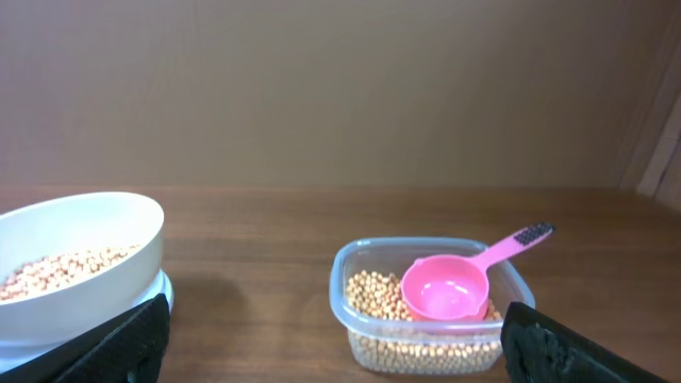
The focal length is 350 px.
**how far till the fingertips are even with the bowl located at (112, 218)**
25.2 cm

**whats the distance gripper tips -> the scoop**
26.3 cm

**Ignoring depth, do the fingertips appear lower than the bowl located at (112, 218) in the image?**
Yes

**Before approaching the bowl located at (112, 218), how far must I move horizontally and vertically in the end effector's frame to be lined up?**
Left by 24.6 cm, down by 11.0 cm

